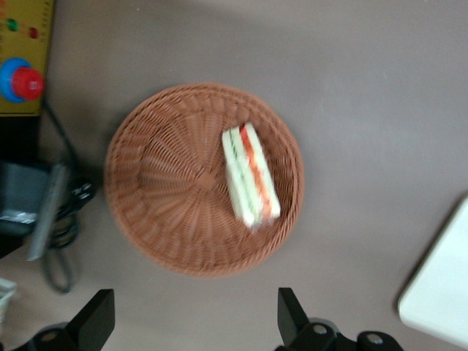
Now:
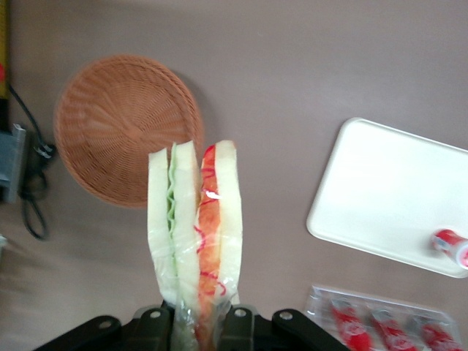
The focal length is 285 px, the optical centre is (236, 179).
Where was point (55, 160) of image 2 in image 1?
[91, 200]
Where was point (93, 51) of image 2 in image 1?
[161, 67]
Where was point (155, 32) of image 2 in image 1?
[247, 52]
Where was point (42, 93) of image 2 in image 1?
[85, 113]
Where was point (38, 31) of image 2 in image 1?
[91, 33]
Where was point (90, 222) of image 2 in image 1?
[127, 277]
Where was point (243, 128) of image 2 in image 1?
[341, 185]
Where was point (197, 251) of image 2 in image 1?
moved
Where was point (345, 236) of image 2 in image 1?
[441, 324]
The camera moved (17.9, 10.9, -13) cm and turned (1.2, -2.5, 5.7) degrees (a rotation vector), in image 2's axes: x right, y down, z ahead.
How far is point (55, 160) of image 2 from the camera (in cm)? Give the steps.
Same point in image 1: (91, 200)
Lens distortion: small
Without the rotation = (91, 200) rotated by (-1.2, 2.5, -5.7) degrees = (109, 219)
Parallax in y = 219 - 160 = 59 px
Pixels from centre = 219 - 179 = 40 px
Depth = (focal length * move down - pixels from centre * move ahead) / parallax = (285 * 10.9 - 40 * (-13)) / 59 = (3106.5 - (-520)) / 59 = 3626.5 / 59 = 61.5 cm
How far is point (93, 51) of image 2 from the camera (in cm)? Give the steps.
Same point in image 1: (161, 67)
Lens distortion: small
Without the rotation = (161, 67) rotated by (-1.2, 2.5, -5.7) degrees = (164, 82)
Parallax in x = 164 - 93 = 71 px
Pixels from centre = 164 - 236 = -72 px
Depth = (focal length * move right - pixels from centre * move ahead) / parallax = (285 * 17.9 - (-72) * (-13)) / 71 = (5101.5 - 936) / 71 = 4165.5 / 71 = 58.7 cm
